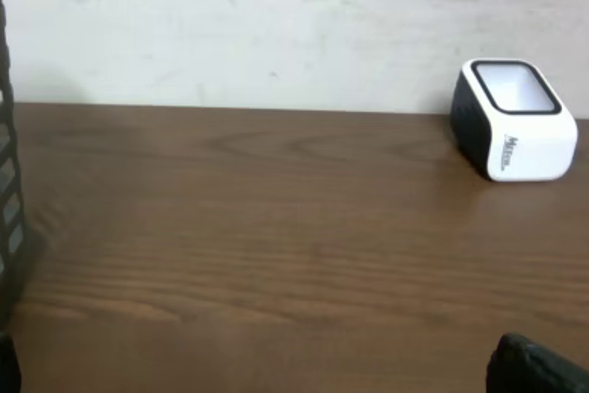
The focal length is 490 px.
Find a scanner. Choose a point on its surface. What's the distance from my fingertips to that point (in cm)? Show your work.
Where the fingertips would meet: at (247, 360), depth ~ 9.5 cm
Scanner: at (515, 121), depth ~ 45.8 cm
Ahead = object depth - fingertip depth = 45.8 - 9.5 = 36.3 cm
Right of the fingertips ~ 24.8 cm
Down from the fingertips ~ -9.5 cm
Straight-line distance = sqrt(ahead**2 + right**2 + down**2) = sqrt(36.3**2 + 24.8**2 + (-9.5)**2) = 45.0 cm
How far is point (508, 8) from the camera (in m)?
0.559
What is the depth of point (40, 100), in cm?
62.3
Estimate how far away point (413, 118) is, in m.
0.606
